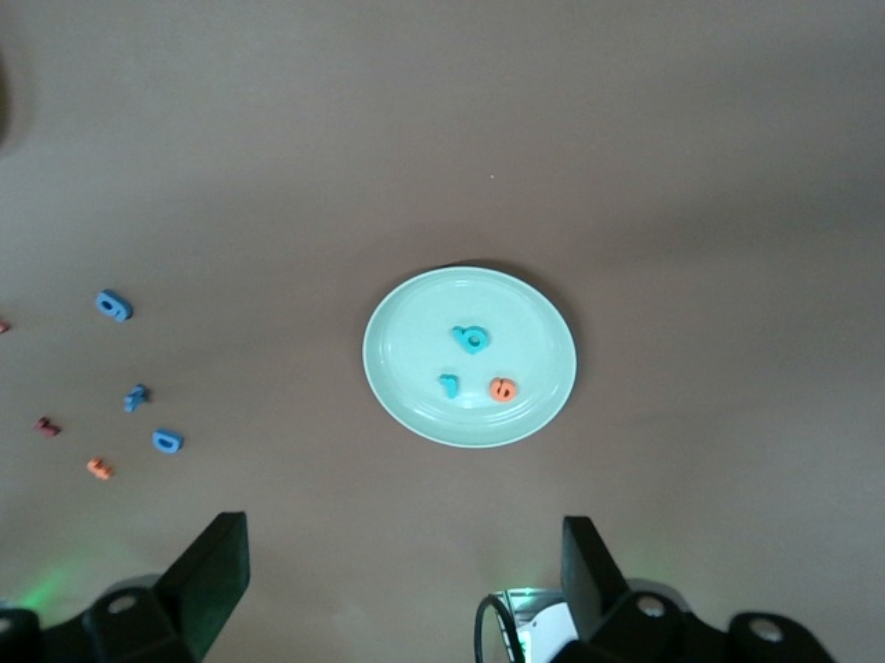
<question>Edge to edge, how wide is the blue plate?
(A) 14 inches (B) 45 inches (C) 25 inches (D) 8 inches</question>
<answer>D</answer>
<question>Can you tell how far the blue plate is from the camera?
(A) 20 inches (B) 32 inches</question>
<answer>A</answer>
